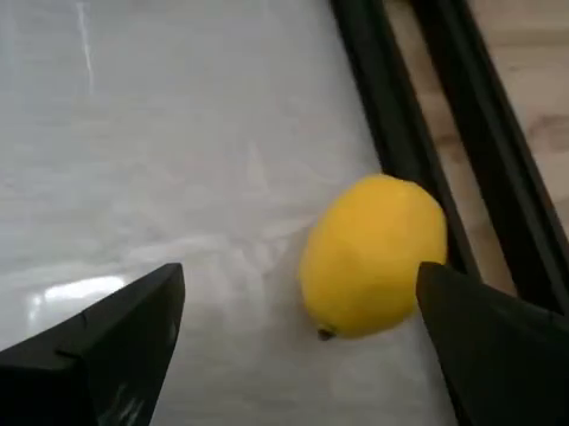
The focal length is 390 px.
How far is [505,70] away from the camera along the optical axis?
0.881ft

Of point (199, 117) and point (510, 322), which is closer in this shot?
point (510, 322)

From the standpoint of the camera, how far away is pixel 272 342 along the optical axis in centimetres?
17.4

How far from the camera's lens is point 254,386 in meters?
0.17

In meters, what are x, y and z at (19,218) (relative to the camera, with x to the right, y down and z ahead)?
(-0.119, 0.002, 0.164)

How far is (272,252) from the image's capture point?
187mm

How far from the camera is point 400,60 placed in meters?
0.23

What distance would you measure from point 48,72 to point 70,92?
0.02 m

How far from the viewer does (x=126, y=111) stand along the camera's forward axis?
0.19 m

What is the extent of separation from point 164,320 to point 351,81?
189 mm

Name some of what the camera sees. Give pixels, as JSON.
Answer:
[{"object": "yellow lemon", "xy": [373, 256]}]

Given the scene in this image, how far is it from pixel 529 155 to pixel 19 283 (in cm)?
27.2

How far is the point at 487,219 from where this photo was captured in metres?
0.22

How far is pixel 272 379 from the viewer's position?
169 millimetres

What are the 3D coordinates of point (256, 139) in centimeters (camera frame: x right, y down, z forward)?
(-1.5, -3.9, 20.4)

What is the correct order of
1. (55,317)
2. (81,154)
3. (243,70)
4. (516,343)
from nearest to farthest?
(516,343)
(55,317)
(81,154)
(243,70)

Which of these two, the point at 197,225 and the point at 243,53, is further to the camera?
the point at 243,53

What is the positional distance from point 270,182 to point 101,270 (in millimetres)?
91
